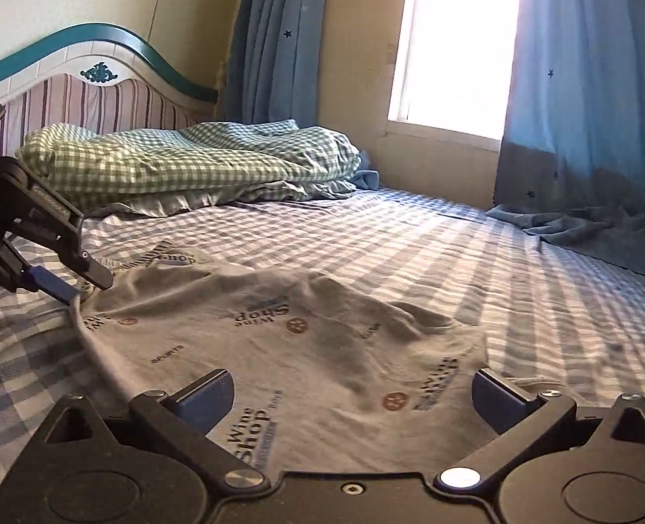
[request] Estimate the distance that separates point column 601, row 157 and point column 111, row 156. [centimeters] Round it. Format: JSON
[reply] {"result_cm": 153}
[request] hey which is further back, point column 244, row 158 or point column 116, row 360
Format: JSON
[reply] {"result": "point column 244, row 158"}
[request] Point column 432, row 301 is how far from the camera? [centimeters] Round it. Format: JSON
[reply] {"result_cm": 40}
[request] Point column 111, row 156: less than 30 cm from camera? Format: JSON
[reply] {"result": false}
